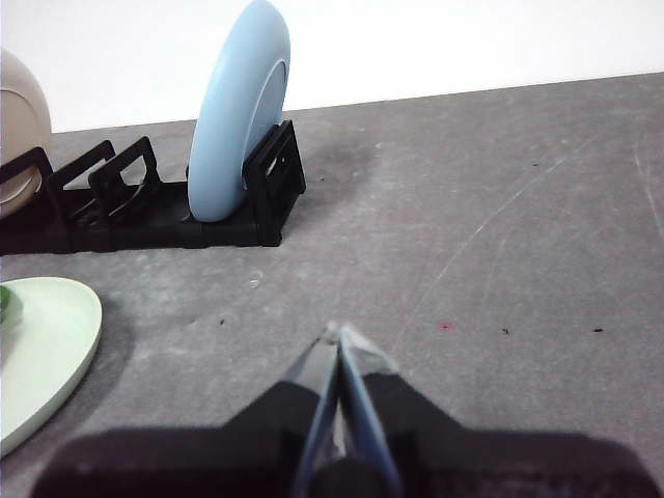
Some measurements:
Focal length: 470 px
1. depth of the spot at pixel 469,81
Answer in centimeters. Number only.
71.5
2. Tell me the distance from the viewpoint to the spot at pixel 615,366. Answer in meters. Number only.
0.257
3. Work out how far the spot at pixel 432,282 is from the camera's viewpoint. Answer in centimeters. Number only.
34.2
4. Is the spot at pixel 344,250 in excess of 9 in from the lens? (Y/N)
Y
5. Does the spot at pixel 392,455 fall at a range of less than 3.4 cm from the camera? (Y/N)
N
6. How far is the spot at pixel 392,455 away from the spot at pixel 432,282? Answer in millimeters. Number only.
278
